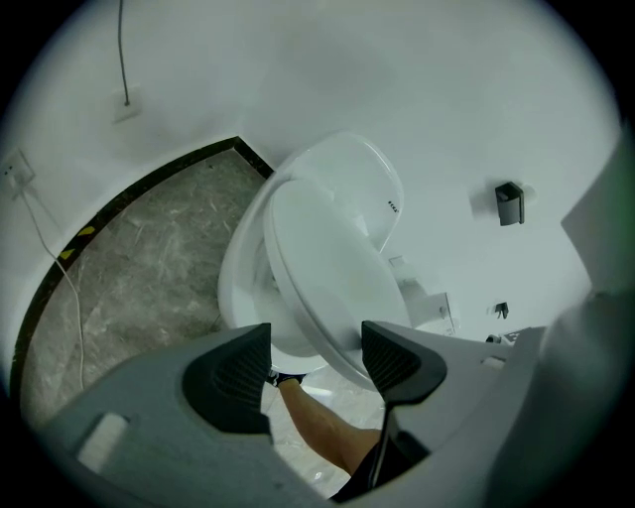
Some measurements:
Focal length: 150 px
How far is pixel (x=412, y=284) from where the picture was taken (inches)? Roughly is fine. Return JSON.
Answer: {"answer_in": 42}
Please report the distance between the lens and pixel (x=213, y=231). [inches] Roughly is fine. Return JSON.
Answer: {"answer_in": 24}
Compute the norm of the vector from pixel (x=341, y=121) to pixel (x=239, y=187). [inches] Roughly is fine. Return JSON.
Answer: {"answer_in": 24}
I'd like the distance from the camera to pixel (x=200, y=311). [inches] Roughly is fine. Return JSON.
Answer: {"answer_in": 19}
what is distance of pixel (x=341, y=121) to the camera
[inches] Roughly is fine. Return JSON.
Answer: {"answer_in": 21}
Along the viewing direction, how far away is pixel (x=232, y=202) (inches)? Roughly is fine. Return JSON.
Answer: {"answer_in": 28}
How far does pixel (x=239, y=187) lie from the point of view of this shot (inches)? Roughly is fine. Return JSON.
Answer: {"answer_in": 30}
Based on this photo, what's the distance between pixel (x=404, y=218) and pixel (x=232, y=202) (inches)? Roughly is fine. Return JSON.
Answer: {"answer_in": 36}
